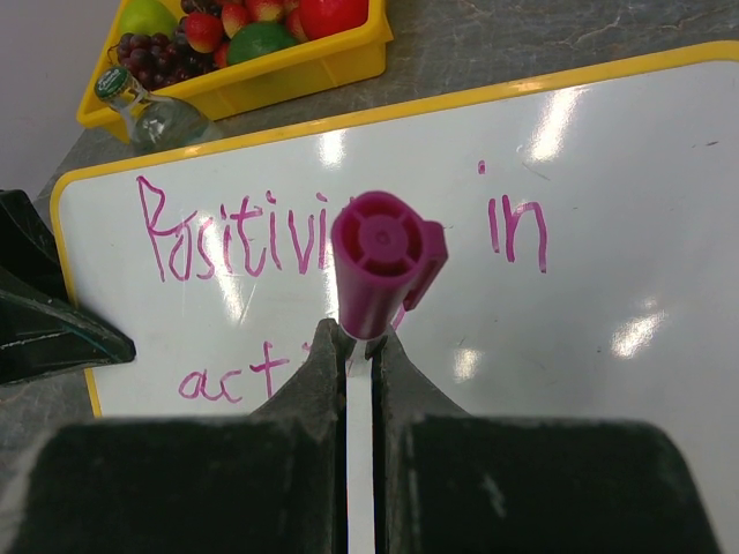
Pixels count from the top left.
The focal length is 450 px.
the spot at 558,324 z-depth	17.6 cm
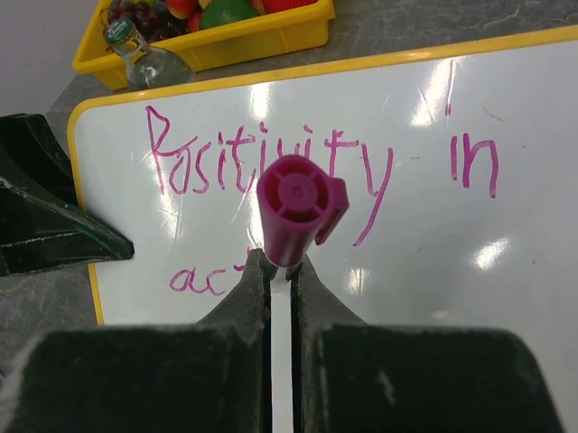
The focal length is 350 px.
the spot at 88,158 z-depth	25.1 cm
